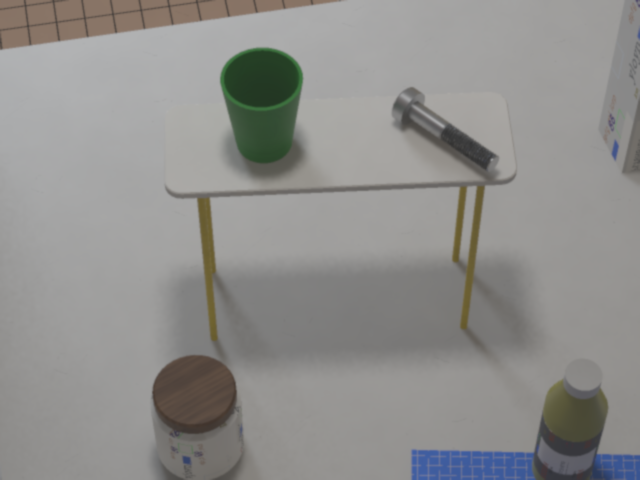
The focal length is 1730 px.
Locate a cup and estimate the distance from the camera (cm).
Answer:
(261, 89), 140.9 cm

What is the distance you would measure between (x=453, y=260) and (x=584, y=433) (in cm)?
28.2

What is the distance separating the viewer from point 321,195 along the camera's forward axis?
168.5cm

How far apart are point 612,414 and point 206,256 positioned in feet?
1.281

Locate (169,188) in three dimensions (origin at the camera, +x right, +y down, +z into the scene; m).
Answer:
(-0.122, -0.042, 1.397)

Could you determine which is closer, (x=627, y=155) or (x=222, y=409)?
(x=222, y=409)

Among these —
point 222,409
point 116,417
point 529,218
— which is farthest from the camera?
point 529,218

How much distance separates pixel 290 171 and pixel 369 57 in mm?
412

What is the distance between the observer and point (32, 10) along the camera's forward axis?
2773mm

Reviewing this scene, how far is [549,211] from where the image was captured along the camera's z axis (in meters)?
1.673

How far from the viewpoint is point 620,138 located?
1679 millimetres

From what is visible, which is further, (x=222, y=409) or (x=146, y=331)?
(x=146, y=331)

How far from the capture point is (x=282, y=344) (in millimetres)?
1585

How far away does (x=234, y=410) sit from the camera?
4.768ft

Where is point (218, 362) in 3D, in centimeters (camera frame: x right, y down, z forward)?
(-8.6, 10.4, 146.1)

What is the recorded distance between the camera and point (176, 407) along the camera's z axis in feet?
4.711

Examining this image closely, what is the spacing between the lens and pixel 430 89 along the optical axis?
176.4 cm

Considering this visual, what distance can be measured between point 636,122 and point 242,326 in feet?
1.377

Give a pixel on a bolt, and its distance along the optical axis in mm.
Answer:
(440, 128), 1405 mm
